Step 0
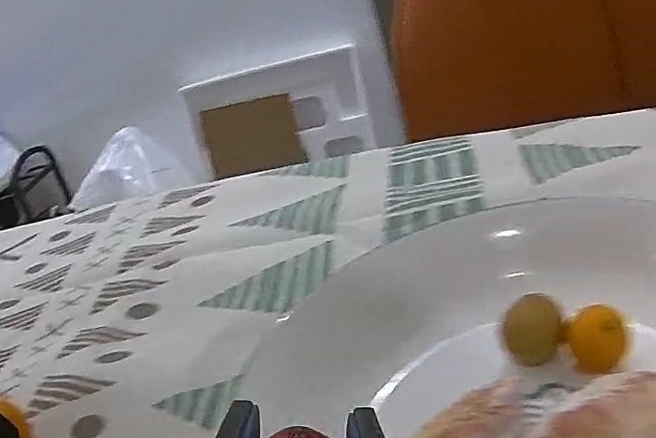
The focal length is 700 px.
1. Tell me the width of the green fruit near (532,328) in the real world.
It's about 2.5 centimeters across.
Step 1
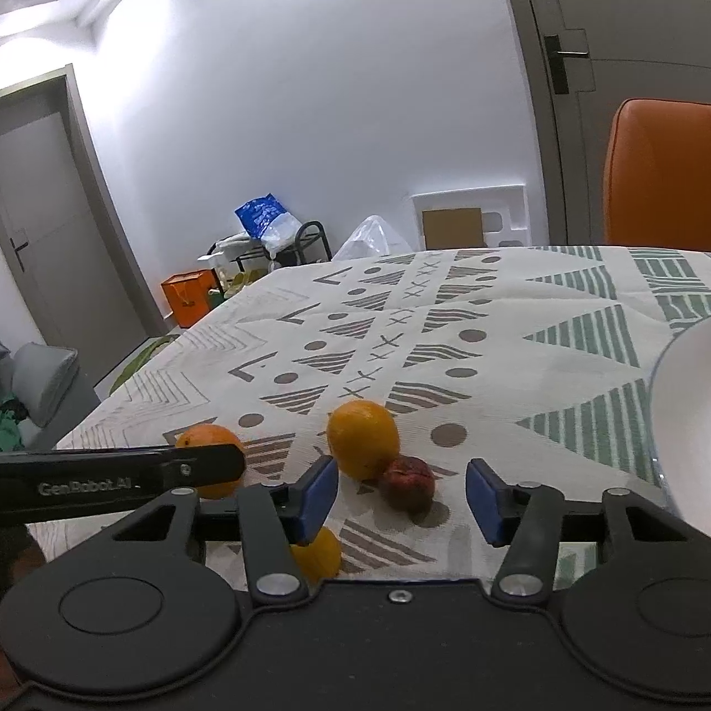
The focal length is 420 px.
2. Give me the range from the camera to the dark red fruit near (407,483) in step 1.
It's 17.5 centimeters away.
